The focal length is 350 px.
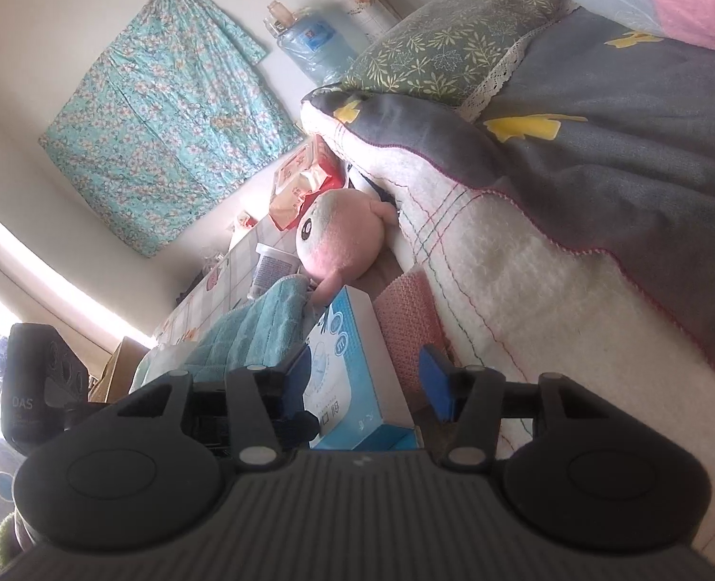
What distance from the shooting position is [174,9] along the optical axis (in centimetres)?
117.7

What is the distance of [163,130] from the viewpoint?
1.546 metres

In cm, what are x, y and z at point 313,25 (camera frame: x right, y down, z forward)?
(-20.1, -115.9, 124.9)

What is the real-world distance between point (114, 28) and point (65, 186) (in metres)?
0.957

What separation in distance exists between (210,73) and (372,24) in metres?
0.840

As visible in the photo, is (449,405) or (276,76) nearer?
(449,405)

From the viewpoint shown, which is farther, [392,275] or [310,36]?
[310,36]

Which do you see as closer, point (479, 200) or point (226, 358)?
point (479, 200)

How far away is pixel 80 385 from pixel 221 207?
1.869m

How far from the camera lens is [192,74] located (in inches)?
55.89

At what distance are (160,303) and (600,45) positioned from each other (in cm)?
214.0

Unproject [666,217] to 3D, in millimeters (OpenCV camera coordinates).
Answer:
(156, -33, 127)

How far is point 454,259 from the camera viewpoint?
195 mm

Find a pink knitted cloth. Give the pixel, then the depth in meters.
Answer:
[405,330], 0.199 meters

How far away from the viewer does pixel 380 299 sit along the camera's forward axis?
8.69 inches

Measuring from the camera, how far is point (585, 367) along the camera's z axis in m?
0.123

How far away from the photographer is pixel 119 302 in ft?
5.125

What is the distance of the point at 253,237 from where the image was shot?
0.647 metres
